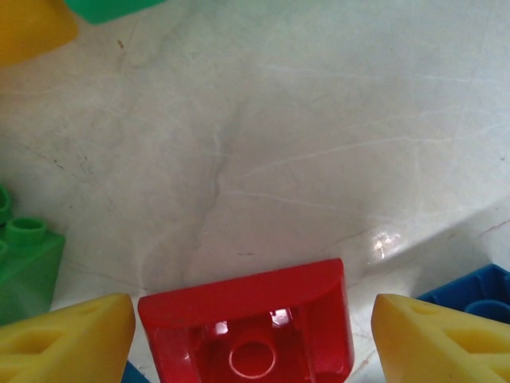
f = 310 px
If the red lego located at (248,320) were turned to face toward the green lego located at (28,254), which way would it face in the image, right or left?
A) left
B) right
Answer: A
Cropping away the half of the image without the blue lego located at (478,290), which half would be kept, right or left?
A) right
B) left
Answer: A
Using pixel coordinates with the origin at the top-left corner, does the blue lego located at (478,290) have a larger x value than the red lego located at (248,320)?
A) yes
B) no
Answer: A
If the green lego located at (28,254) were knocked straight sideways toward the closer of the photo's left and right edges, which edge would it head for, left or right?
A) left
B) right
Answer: A
